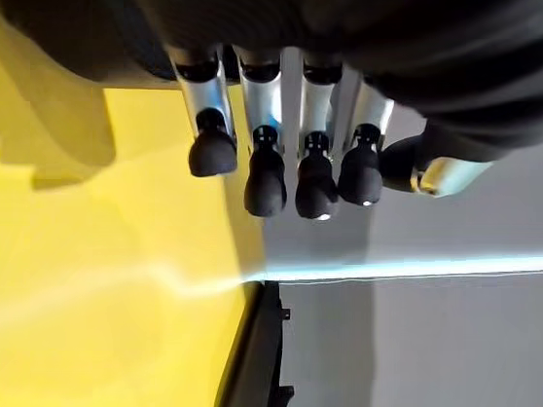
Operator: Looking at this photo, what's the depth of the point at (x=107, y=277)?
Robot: about 15.4cm
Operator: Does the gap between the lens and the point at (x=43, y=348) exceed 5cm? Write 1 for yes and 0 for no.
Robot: 1
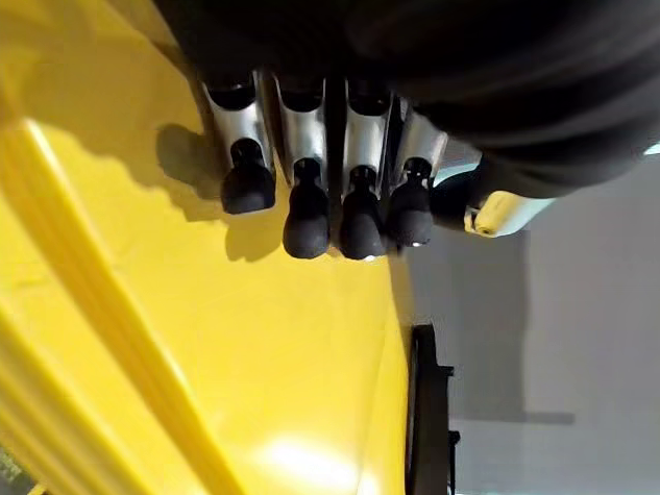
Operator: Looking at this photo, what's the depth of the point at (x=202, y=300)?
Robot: about 8.7cm
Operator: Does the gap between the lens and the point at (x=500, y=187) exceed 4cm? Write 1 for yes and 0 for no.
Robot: 1
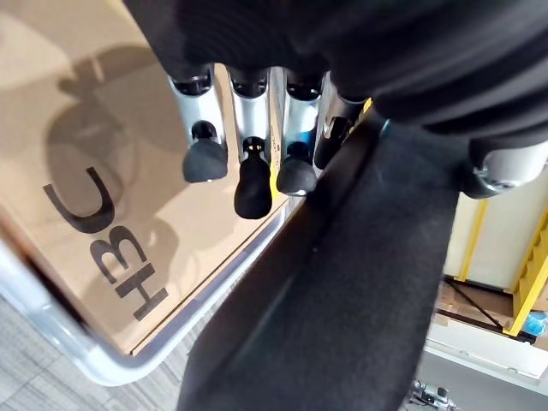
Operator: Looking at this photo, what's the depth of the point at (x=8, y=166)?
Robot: about 18.5cm
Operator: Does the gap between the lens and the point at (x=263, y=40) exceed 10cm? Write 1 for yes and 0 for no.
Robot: 0
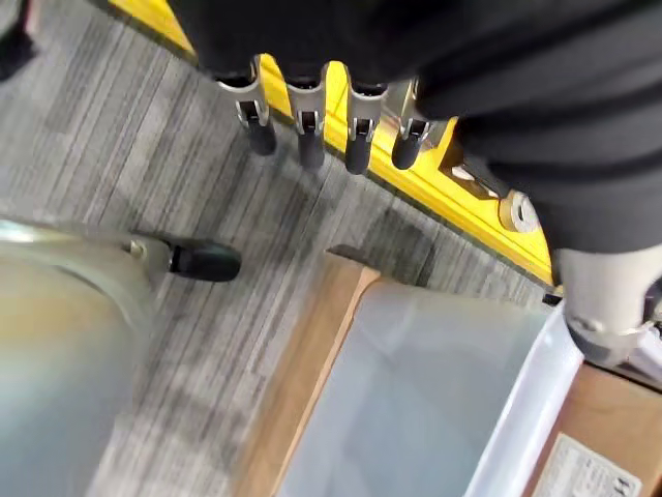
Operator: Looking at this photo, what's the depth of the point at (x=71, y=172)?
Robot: about 52.4cm
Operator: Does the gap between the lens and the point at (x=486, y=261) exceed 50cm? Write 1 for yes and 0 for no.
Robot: 1
